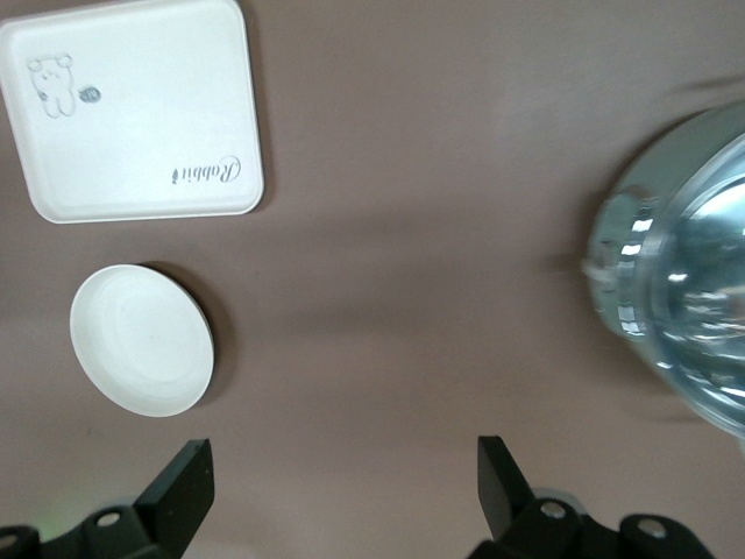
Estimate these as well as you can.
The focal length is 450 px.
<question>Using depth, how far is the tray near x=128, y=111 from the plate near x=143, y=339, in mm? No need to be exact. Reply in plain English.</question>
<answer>It's about 277 millimetres.</answer>
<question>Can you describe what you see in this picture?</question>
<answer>My two black gripper fingers are above a brownish surface holding a white rectangular tray with a cartoon animal and lettering, a small round white dish, and a pale blue-green object with a clear, shiny cover that is partly out of view.</answer>
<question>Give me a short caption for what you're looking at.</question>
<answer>White tray and round dish beside a clear-covered object</answer>
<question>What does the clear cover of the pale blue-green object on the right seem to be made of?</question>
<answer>It looks like clear plastic or glass.</answer>
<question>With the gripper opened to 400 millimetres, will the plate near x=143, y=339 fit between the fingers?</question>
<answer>yep</answer>
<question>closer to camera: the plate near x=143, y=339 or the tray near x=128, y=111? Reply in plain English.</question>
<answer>Should be the tray.</answer>
